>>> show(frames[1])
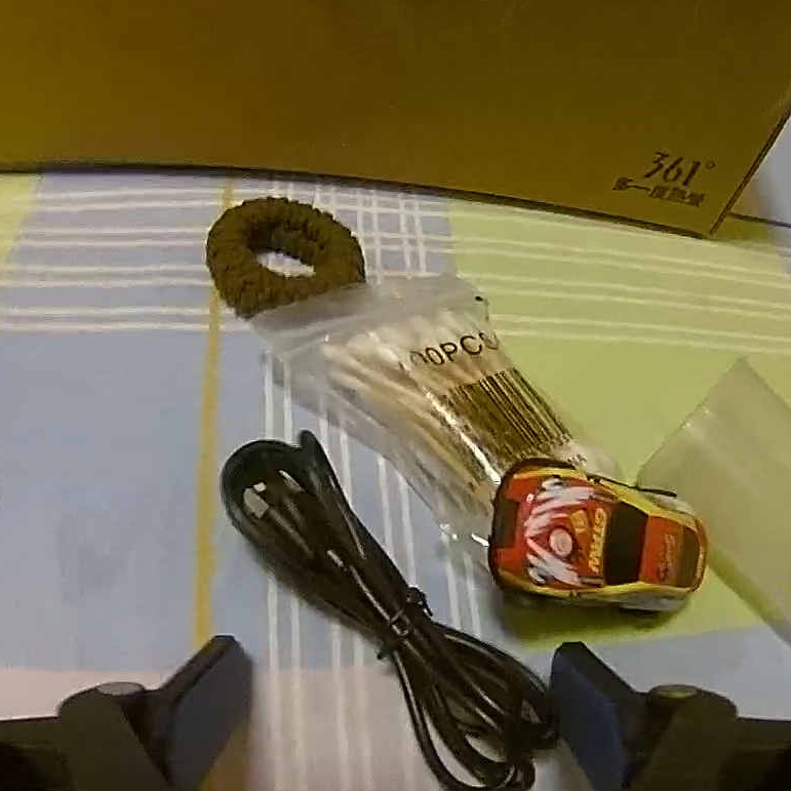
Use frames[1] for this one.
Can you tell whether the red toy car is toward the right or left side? Right.
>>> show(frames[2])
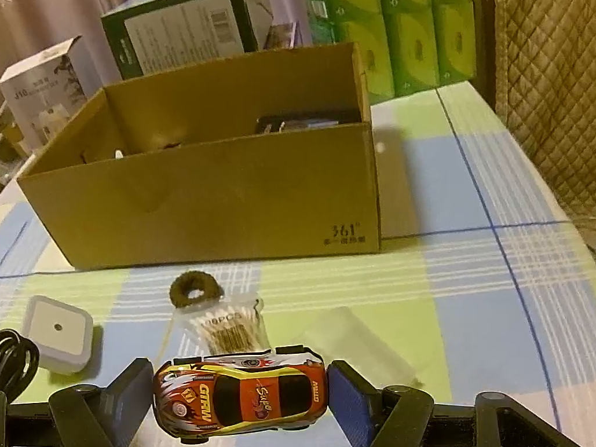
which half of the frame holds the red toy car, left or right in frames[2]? Left.
